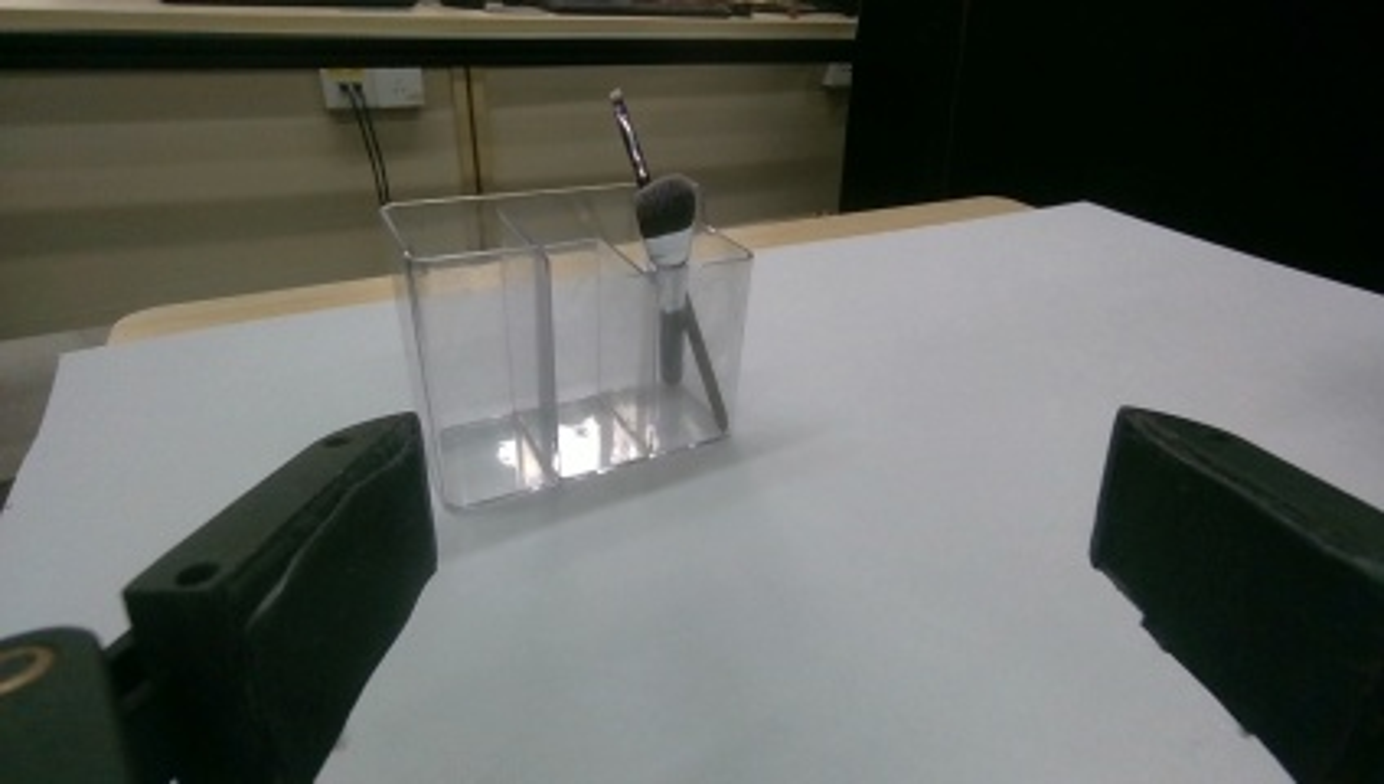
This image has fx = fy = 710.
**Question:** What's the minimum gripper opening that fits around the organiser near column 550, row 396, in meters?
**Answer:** approx. 0.126m

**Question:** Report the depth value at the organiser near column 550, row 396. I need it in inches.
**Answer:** approx. 10.2in

